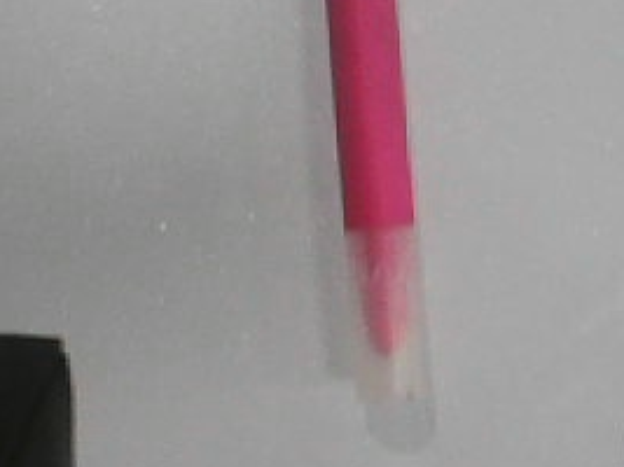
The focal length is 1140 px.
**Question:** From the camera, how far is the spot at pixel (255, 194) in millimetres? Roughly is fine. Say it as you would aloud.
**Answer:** Two hundred fifty-five millimetres

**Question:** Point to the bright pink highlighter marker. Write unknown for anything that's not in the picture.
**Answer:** (368, 45)

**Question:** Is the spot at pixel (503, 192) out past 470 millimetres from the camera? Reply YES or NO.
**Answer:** NO

